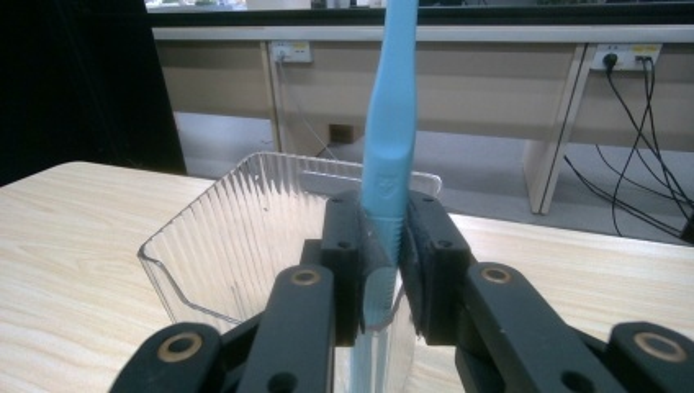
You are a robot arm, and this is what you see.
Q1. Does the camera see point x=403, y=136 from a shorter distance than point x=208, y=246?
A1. Yes.

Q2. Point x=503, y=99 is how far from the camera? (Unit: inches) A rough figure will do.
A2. Estimated at 51 inches.

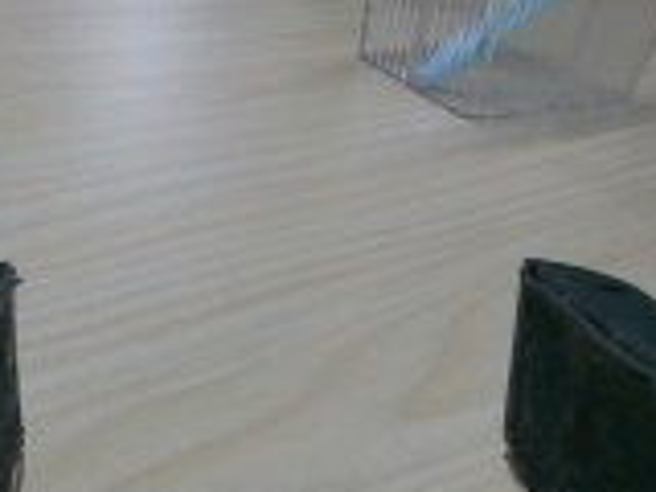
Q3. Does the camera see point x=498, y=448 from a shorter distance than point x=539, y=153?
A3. Yes.

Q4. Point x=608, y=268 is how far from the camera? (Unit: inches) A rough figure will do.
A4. Estimated at 11 inches.

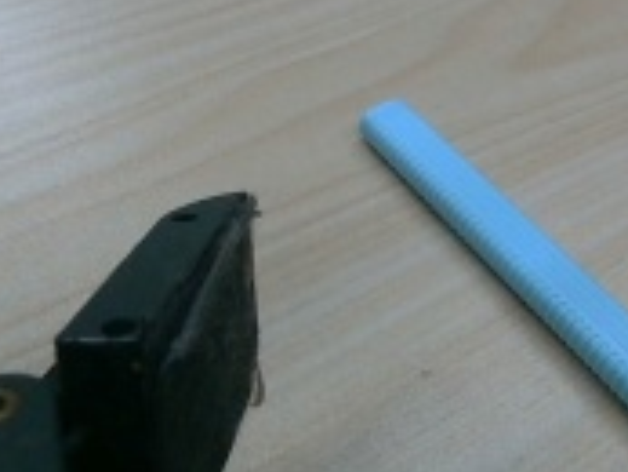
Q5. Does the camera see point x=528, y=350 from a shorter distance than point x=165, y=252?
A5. No.

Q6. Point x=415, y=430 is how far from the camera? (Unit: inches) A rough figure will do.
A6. Estimated at 5 inches.

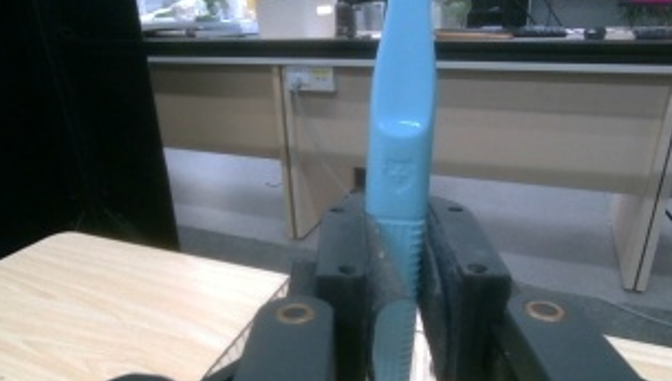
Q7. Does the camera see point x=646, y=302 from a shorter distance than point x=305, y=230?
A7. Yes.

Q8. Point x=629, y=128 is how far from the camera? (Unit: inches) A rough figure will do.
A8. Estimated at 51 inches.

